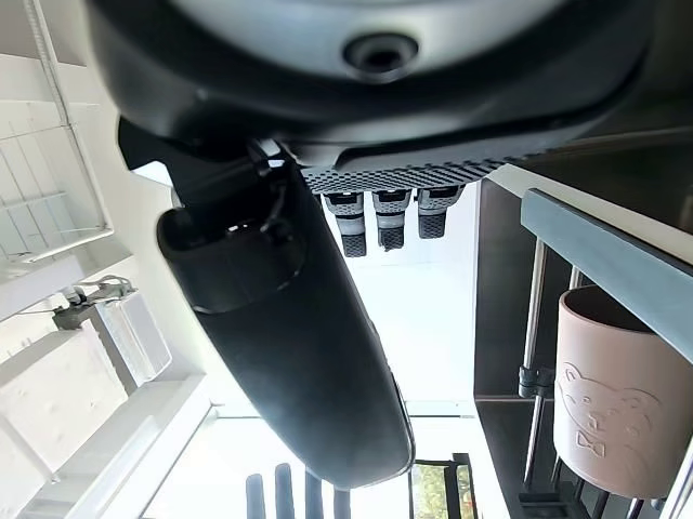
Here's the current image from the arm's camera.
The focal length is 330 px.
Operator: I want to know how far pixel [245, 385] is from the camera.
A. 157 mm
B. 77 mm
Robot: B
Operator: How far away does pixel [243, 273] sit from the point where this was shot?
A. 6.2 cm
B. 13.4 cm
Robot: A
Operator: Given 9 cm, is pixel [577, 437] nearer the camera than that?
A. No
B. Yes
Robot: A
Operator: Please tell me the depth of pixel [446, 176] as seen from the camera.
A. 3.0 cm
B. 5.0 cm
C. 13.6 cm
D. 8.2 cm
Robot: D
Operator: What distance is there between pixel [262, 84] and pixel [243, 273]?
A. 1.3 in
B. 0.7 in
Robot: A
